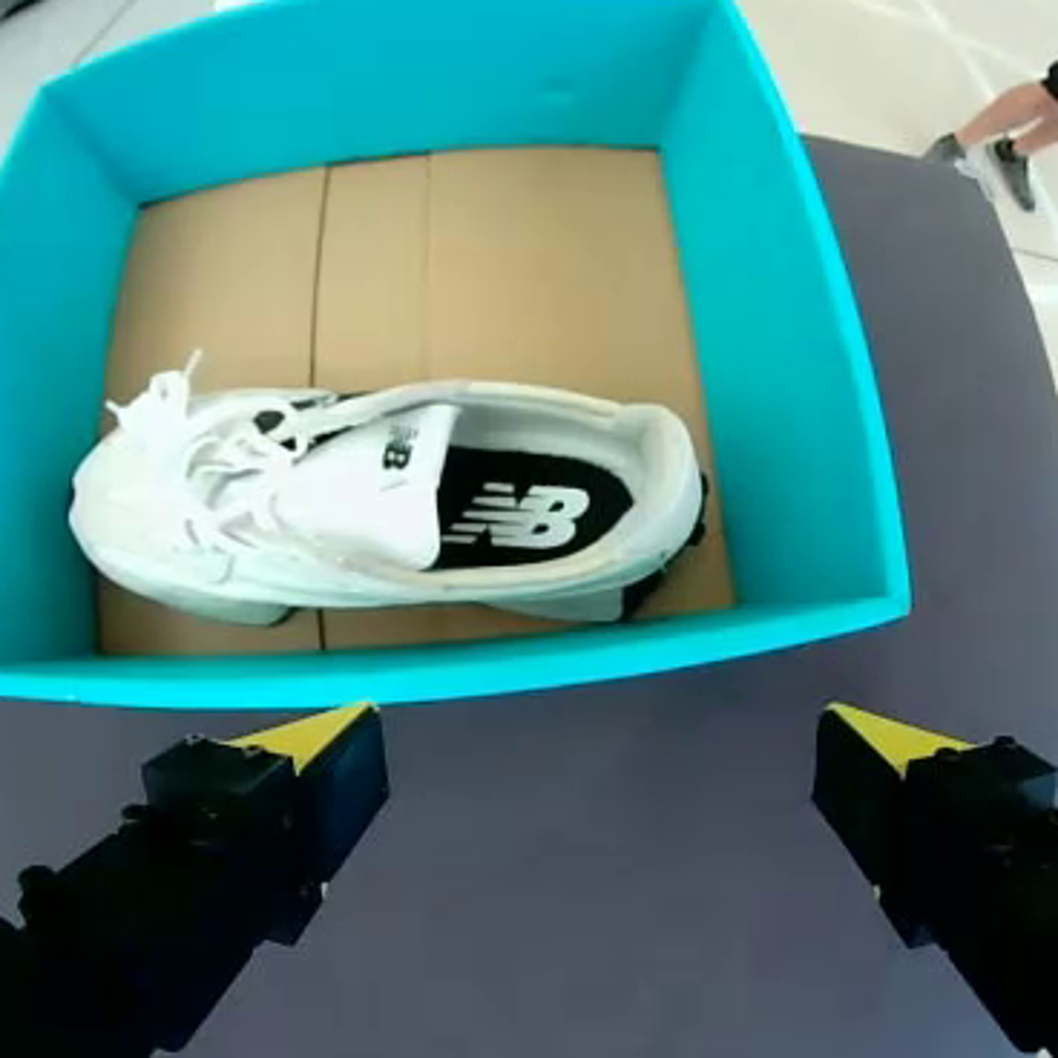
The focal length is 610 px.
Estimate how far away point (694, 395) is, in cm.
32.2
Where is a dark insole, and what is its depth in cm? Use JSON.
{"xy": [516, 507], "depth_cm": 25.3}
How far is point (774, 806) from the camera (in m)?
0.292
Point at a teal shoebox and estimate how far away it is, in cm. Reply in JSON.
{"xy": [458, 61], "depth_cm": 25.0}
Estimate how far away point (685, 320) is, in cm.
32.8
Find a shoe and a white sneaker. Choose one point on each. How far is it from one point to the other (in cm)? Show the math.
Shoe: pixel (1013, 168), depth ~ 147.4 cm
White sneaker: pixel (248, 507), depth ~ 18.9 cm
Difference across the image ~ 186.5 cm
Depth difference = 147.4 - 18.9 = 128.5 cm
Straight-line distance = sqrt(difference across the image**2 + depth difference**2) = sqrt(186.5**2 + 128.5**2) = 226.5 cm
